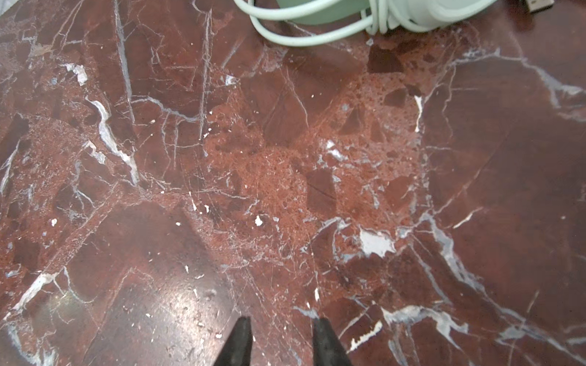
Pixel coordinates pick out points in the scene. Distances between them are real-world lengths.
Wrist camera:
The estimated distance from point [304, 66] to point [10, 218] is 0.302 metres.
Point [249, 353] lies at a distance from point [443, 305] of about 0.114 metres.
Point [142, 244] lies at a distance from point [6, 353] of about 0.133 metres.
